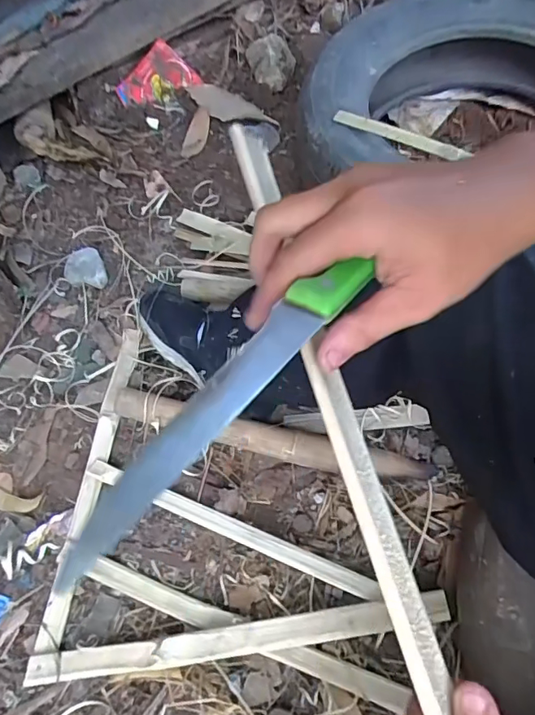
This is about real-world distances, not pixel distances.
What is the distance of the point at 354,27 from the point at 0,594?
3.567 ft

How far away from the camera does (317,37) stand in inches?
47.15

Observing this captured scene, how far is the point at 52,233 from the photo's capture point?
3.230 feet

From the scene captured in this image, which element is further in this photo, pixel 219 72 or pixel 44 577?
pixel 219 72

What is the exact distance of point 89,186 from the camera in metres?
1.033

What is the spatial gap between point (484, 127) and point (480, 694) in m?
1.083

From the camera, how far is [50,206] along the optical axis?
3.362 ft

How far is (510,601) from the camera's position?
1.495 feet

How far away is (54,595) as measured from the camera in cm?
65.3

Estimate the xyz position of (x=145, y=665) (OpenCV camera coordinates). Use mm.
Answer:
(-144, 364, 590)

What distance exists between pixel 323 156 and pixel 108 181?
1.533ft

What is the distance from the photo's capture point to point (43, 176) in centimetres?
106.9

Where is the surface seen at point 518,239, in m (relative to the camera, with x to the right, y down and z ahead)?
(0.117, -0.055, 0.233)

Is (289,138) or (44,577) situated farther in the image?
(289,138)

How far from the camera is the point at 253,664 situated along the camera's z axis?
0.607 meters

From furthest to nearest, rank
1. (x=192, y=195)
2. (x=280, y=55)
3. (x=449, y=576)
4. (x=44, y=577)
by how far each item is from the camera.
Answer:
(x=280, y=55) > (x=192, y=195) > (x=44, y=577) > (x=449, y=576)

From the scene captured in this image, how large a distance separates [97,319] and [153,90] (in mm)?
606

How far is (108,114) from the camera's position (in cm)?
112.4

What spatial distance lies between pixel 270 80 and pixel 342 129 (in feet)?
1.332

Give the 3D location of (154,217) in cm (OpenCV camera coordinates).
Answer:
(-22.0, -27.3, 97.7)

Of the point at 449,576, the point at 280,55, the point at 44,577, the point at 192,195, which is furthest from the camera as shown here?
the point at 280,55

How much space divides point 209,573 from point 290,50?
1131 mm

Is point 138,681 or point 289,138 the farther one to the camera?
point 289,138
